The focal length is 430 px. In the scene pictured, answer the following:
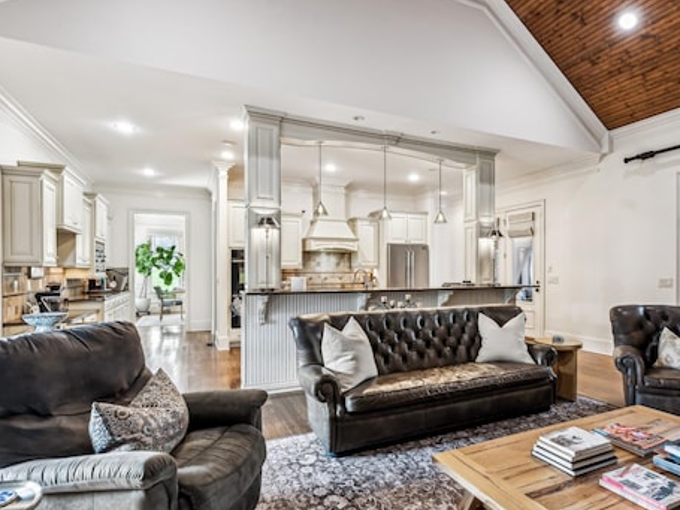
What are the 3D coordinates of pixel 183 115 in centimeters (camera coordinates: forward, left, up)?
(492, 163, 147)

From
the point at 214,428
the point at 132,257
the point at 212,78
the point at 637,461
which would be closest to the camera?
the point at 637,461

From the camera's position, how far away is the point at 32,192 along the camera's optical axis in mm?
4667

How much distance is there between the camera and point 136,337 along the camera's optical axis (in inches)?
97.1

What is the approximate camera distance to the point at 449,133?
5.17 meters

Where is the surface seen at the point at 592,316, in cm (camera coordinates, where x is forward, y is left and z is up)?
(588, -374, -90)

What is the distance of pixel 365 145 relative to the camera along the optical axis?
213 inches

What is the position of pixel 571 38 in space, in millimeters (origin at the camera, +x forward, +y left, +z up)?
(4856, -2721, 2531)

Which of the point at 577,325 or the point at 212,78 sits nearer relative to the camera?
the point at 212,78

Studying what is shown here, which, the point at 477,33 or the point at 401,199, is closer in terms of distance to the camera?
the point at 477,33

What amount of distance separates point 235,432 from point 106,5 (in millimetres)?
3453

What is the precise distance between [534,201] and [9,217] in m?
6.94

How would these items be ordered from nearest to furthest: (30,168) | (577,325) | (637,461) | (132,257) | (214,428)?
(637,461)
(214,428)
(30,168)
(577,325)
(132,257)

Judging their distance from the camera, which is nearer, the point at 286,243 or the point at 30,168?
the point at 30,168

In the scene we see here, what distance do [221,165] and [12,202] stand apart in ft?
8.97

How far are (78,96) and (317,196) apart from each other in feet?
12.8

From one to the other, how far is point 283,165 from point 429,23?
3055 millimetres

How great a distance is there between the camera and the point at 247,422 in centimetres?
220

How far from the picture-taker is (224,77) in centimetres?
396

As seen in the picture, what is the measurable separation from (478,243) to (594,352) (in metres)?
2.35

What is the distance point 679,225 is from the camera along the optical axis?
4.87 metres

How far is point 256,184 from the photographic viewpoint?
185 inches

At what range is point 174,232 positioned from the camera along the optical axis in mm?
13021
